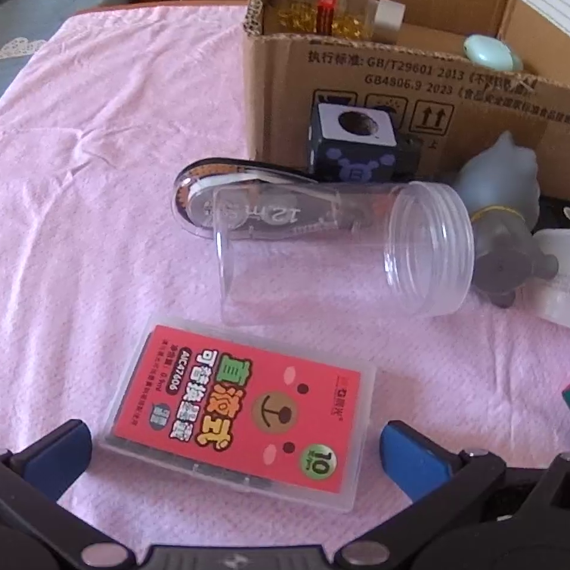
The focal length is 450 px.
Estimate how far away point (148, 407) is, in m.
0.15
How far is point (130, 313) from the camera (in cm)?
17.6
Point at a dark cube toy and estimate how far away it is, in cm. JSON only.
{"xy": [351, 140], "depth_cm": 16.1}
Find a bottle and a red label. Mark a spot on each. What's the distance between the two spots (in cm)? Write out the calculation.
Bottle: at (315, 5), depth ≈ 25.7 cm
Red label: at (222, 403), depth ≈ 14.7 cm
Gap in the image plane ≈ 26.0 cm
Depth gap = 25.7 − 14.7 = 11.0 cm
Distance = √(gap in the image plane² + depth gap²) = √(26.0² + 11.0²) = 28.2 cm
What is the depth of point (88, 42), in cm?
31.4
